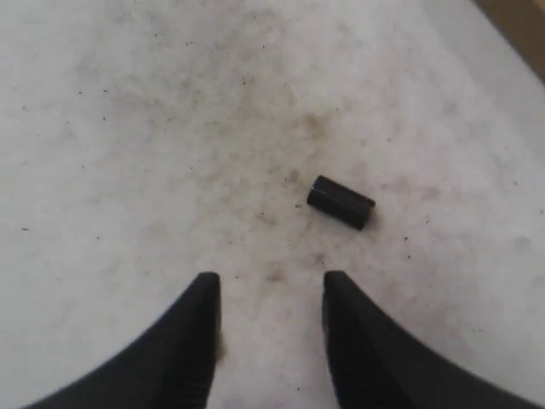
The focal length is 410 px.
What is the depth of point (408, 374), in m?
0.07
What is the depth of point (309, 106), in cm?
23.7
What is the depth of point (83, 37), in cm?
26.1
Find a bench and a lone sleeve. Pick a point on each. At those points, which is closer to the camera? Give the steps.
Bench: at (128, 128), depth: about 24.5 cm
Lone sleeve: at (341, 202), depth: about 21.1 cm
Depths: 21.1 < 24.5
Closer: lone sleeve
